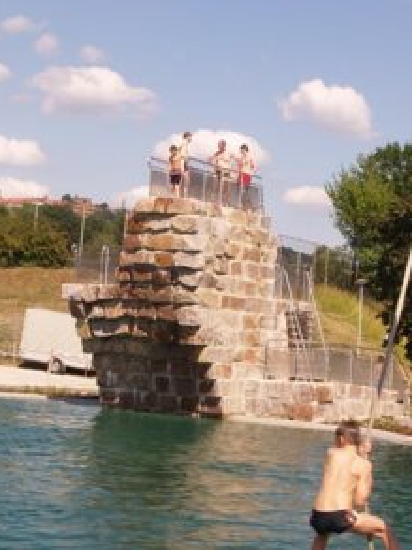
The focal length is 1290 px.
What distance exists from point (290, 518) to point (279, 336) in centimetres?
1998

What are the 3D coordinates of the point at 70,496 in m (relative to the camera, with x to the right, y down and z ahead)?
(-2.18, 3.56, 20.71)

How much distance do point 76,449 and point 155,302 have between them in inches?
423

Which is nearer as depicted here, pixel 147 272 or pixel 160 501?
pixel 160 501

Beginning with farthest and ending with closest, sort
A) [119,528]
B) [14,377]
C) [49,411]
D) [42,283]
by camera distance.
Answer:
[42,283] > [14,377] > [49,411] > [119,528]

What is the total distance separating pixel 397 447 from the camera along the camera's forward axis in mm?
31740

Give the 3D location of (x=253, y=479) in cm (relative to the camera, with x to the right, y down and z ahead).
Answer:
(89, 388, 2439)

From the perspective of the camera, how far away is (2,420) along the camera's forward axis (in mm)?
31389

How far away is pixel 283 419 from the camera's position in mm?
37567

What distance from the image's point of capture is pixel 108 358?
4020 centimetres

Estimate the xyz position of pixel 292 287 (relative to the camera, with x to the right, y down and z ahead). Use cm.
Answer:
(278, 40, 4131)

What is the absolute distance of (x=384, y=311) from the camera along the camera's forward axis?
145 ft

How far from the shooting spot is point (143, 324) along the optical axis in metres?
38.4

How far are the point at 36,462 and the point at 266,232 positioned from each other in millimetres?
16345

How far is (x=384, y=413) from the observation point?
126 ft

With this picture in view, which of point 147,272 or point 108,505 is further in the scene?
point 147,272

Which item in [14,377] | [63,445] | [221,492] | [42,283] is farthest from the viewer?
[42,283]

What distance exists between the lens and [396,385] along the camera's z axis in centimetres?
3999

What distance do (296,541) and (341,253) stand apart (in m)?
50.9

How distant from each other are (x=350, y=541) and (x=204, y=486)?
4.46 metres

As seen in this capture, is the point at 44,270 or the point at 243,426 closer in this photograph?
the point at 243,426

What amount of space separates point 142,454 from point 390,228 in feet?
55.8

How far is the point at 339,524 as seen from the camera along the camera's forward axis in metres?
10.6
